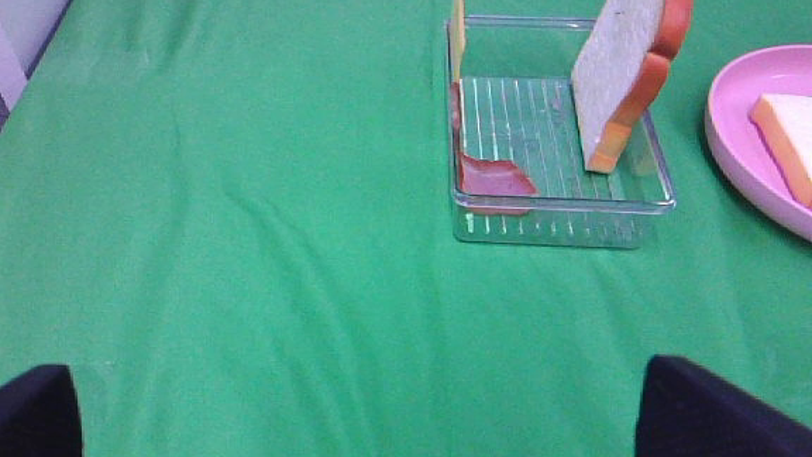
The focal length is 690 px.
Aligning with the slice @ (x=622, y=65). Lateral correction? Vertical correction, in mm?
Answer: right: 179; up: 8
Along the approach axis only, how far from the fingertips to the slice @ (x=622, y=65), in mm? Leave out the unit.
Answer: 363
